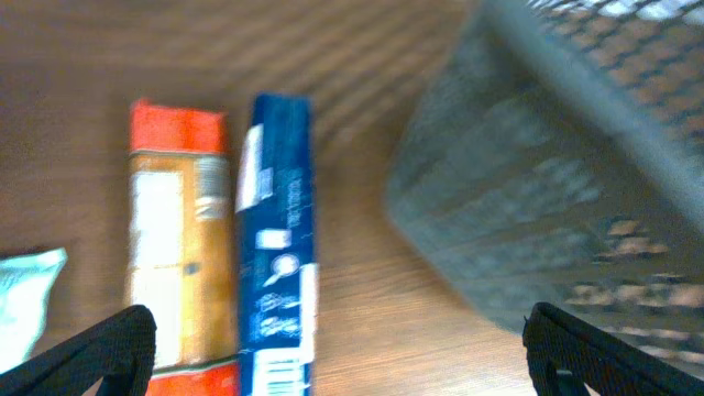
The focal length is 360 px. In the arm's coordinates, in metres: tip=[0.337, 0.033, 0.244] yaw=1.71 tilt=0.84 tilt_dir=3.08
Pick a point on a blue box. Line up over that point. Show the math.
Blue box: pixel (275, 188)
Where the gripper would land: (294, 330)
Offset right in the picture ~ -0.024 m
Offset up in the picture ~ 0.111 m
Picture right, in the arm's axes = (cos(yaw), sin(yaw)) = (cos(1.71), sin(1.71)) = (-0.139, 0.990)
Picture up, in the arm's axes = (-sin(yaw), cos(yaw)) = (-0.990, -0.139)
Move = offset right * picture right + offset up * picture up = -0.024 * (-0.139, 0.990) + 0.111 * (-0.990, -0.139) = (-0.107, -0.039) m
Goal = tip + move = (0.337, 0.033) + (-0.107, -0.039) = (0.230, -0.006) m
Distance to move = sqrt((-0.107)**2 + (-0.039)**2) = 0.114 m
Already lined up (within 0.02 m)? 0.114 >= 0.02, so no
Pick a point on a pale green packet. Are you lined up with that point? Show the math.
Pale green packet: pixel (28, 271)
Where the gripper would land: (294, 330)
Offset right in the picture ~ -0.207 m
Offset up in the picture ~ 0.040 m
Picture right, in the arm's axes = (cos(yaw), sin(yaw)) = (cos(1.71), sin(1.71)) = (-0.139, 0.990)
Picture up, in the arm's axes = (-sin(yaw), cos(yaw)) = (-0.990, -0.139)
Move = offset right * picture right + offset up * picture up = -0.207 * (-0.139, 0.990) + 0.040 * (-0.990, -0.139) = (-0.011, -0.210) m
Goal = tip + move = (0.337, 0.033) + (-0.011, -0.210) = (0.326, -0.177) m
Distance to move = sqrt((-0.011)**2 + (-0.210)**2) = 0.210 m
Lined up (within 0.02 m)? 0.210 >= 0.02, so no
